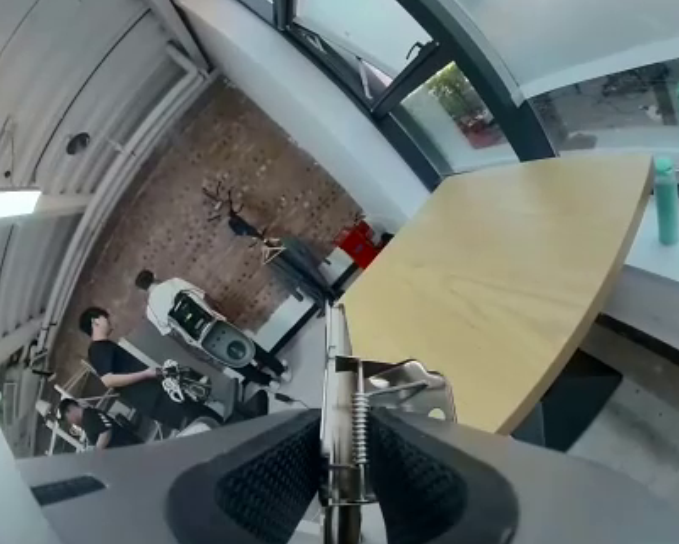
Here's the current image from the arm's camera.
Looking at this photo, what's the depth of the point at [363, 58] (m)? No need to be exact. Answer in JSON.
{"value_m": 1.3}
Which is the closer of the two, the point at [144, 212] or the point at [341, 99]? Answer in JSON.
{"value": "point at [341, 99]"}
does the point at [408, 85] sit closer to the lens than the point at [442, 285] does
Answer in JSON.
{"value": false}
